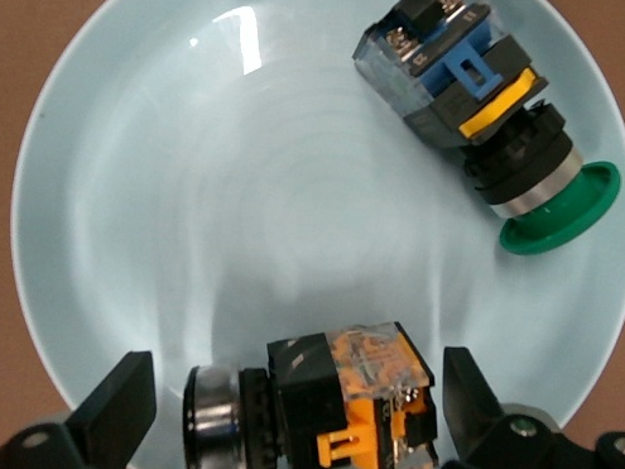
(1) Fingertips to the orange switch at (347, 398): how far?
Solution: About 4.8 centimetres straight-line.
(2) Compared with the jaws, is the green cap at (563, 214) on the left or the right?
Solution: It's right for the green cap at (563, 214).
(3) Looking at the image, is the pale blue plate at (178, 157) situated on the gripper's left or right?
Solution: Hmm, left.
